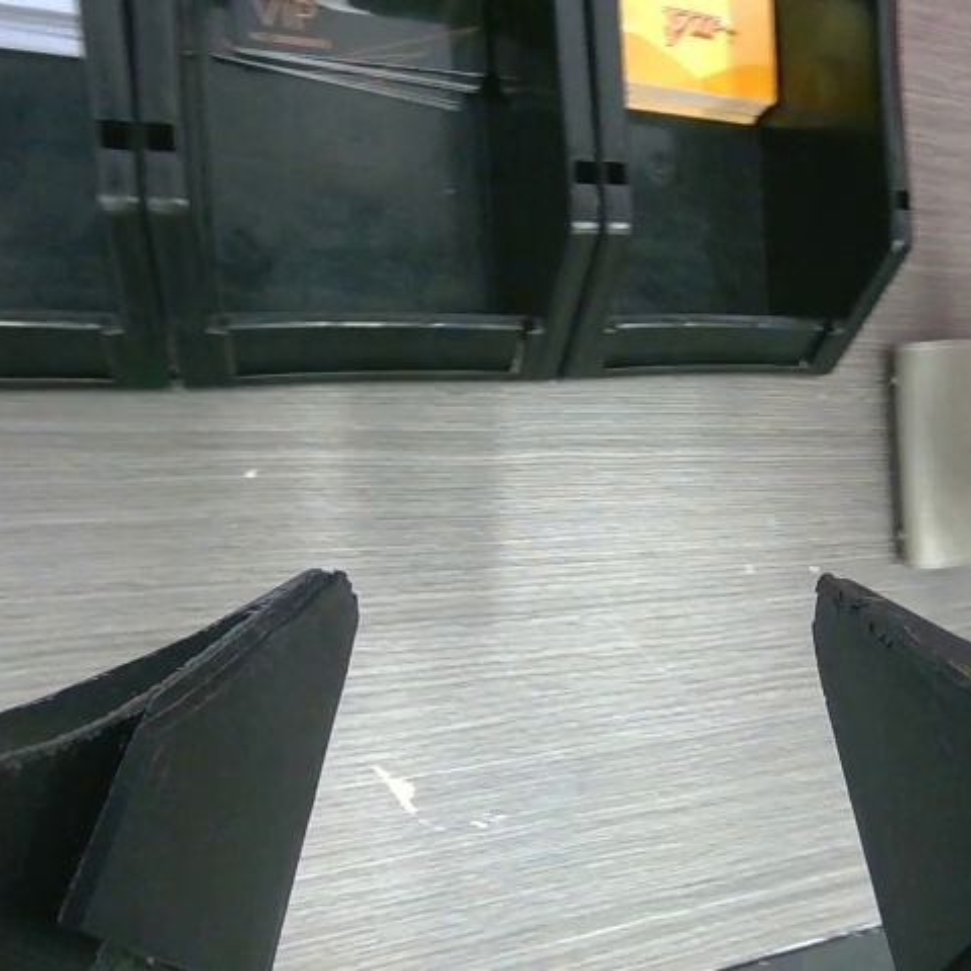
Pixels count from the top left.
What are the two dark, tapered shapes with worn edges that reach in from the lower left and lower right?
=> They are the fingers of the gripper that the camera is mounted on.
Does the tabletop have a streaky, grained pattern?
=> Yes, it does.
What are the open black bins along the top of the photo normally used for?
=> Storing and sorting small items
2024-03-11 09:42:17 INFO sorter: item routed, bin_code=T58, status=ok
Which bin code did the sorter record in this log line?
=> T58
Need to know: does aligning with the orange card @ (698, 57) require a leftward move of the jaws? Reply YES or NO.
=> NO
